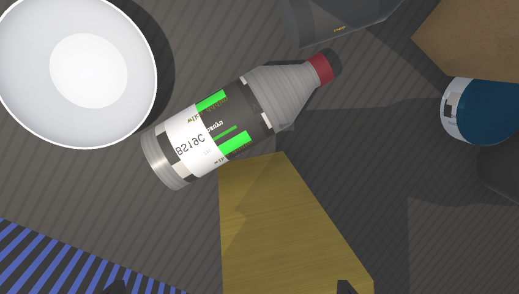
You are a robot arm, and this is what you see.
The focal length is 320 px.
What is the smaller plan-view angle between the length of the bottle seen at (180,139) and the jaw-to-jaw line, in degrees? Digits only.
28

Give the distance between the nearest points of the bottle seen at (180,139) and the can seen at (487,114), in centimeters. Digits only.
14.0

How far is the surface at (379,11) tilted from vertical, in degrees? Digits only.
51

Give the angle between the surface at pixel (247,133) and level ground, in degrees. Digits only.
19

